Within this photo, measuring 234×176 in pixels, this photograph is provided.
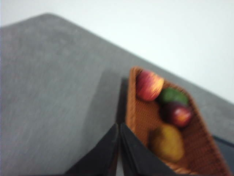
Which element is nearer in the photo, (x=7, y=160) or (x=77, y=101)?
(x=7, y=160)

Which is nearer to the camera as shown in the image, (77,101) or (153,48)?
(77,101)

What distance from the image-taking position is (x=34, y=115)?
0.263m

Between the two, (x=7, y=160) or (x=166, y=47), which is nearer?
(x=7, y=160)

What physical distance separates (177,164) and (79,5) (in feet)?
2.073

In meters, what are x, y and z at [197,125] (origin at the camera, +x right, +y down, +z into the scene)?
(0.178, 0.084, 0.384)

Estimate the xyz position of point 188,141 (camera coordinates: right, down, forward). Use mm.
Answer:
(151, 118, 367)

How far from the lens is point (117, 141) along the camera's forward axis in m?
0.103

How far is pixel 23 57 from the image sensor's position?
0.365 m

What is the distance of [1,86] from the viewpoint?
10.89 inches

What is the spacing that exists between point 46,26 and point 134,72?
0.352 metres

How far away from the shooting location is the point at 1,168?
189mm

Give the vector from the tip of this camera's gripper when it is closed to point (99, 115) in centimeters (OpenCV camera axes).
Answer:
(-4.1, 2.5, 20.9)

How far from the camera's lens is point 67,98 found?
12.93 inches

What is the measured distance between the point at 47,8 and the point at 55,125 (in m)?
0.569

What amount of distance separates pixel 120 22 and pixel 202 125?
1.631 ft

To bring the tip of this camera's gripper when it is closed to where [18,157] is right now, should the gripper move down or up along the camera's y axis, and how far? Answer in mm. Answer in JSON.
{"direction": "down", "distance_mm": 56}

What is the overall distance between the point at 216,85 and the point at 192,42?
0.265 meters

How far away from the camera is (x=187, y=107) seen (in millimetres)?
390

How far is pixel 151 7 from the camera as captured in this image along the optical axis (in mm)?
644

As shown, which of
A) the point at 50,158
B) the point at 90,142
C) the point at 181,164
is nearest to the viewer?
the point at 50,158

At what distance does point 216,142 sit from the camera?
46.3cm

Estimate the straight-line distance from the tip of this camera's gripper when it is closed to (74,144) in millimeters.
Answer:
162

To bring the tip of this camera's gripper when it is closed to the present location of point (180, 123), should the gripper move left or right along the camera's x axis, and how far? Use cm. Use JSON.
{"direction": "right", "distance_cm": 13.5}

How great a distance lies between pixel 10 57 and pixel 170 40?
59.0 centimetres

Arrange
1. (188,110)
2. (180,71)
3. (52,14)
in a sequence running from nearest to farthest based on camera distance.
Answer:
1. (188,110)
2. (52,14)
3. (180,71)

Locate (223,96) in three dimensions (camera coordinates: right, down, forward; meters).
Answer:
(0.526, 0.039, 0.849)
